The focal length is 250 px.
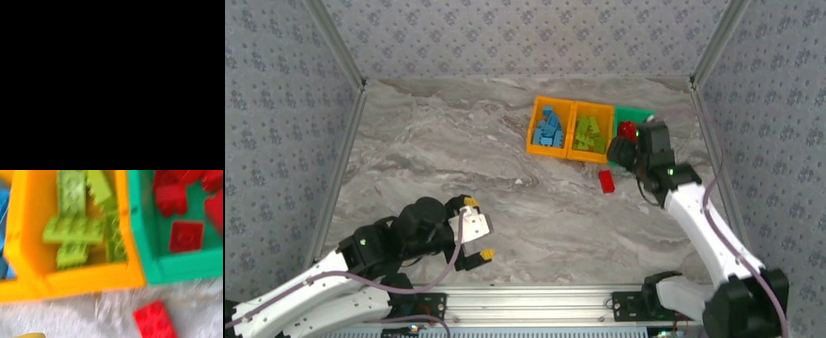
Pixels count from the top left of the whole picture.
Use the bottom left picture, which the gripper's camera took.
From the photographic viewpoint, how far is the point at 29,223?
271 mm

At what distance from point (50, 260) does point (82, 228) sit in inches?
2.05

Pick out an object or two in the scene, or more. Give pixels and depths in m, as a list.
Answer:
- green bin [211,266]: 0.218 m
- orange bin [89,279]: 0.256 m

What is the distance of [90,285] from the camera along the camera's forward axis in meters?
0.259

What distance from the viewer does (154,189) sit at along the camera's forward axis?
0.272m

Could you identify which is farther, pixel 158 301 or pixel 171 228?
pixel 171 228

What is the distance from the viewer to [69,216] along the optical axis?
1.023 ft

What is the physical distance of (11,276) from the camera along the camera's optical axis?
0.304 meters

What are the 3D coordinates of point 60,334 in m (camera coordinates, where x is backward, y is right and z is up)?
(-0.300, -0.058, -0.092)

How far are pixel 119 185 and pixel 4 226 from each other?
15.8 cm

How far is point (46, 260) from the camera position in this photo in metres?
0.284

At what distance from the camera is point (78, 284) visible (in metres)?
0.261

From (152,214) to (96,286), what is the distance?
0.305 feet

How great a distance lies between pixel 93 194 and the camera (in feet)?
0.982

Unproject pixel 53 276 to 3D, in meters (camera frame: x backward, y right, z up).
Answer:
(-0.269, -0.059, -0.023)

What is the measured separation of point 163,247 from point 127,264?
0.054 m

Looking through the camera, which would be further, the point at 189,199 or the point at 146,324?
the point at 189,199
